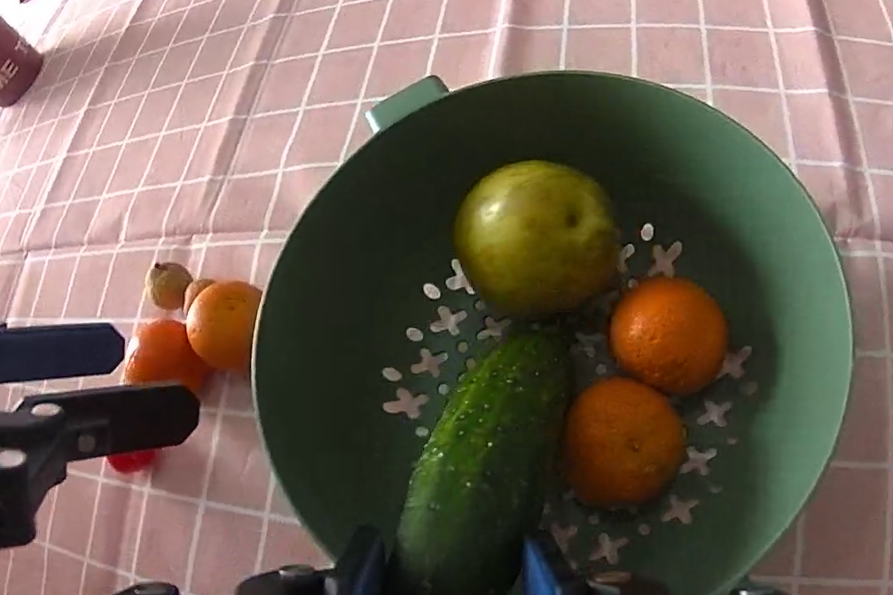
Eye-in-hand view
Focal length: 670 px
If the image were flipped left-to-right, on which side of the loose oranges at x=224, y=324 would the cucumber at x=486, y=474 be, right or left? Left
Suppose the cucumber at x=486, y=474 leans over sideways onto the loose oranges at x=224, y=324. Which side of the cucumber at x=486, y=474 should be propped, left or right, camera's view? Left
